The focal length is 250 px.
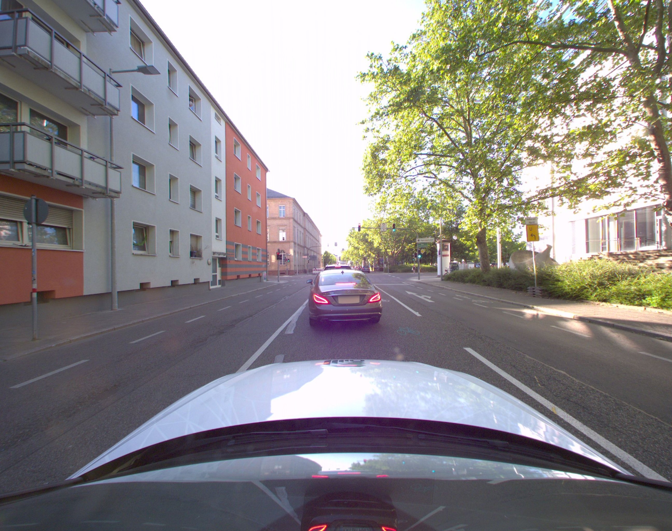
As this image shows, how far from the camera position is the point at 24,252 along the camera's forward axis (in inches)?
265

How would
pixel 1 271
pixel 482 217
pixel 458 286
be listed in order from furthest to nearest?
pixel 458 286, pixel 482 217, pixel 1 271

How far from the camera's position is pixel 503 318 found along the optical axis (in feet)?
23.7

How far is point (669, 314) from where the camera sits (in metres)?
6.63

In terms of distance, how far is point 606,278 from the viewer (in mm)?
9041

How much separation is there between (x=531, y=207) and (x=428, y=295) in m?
10.5

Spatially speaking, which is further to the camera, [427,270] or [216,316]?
[427,270]

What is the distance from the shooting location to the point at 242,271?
68.4ft

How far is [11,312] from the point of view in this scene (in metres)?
6.56

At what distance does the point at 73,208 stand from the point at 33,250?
1714 millimetres

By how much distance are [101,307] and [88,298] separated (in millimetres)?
613

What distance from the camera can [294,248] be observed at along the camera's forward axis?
45857mm

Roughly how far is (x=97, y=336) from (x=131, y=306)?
4548 millimetres

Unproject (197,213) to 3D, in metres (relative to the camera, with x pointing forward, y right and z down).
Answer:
(14.70, -8.40, -2.93)

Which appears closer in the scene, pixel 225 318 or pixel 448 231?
pixel 225 318

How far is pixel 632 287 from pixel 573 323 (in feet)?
10.6

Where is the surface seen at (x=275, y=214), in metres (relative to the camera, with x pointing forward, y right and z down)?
(44.71, -11.58, -8.71)

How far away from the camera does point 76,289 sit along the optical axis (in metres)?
8.01

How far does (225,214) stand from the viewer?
60.1 feet

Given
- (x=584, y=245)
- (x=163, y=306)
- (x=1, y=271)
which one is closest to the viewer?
(x=1, y=271)

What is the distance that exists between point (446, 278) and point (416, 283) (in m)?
2.66

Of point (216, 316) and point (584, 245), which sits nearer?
point (216, 316)

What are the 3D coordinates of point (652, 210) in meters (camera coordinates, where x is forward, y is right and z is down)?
(7.54, 9.36, -1.59)
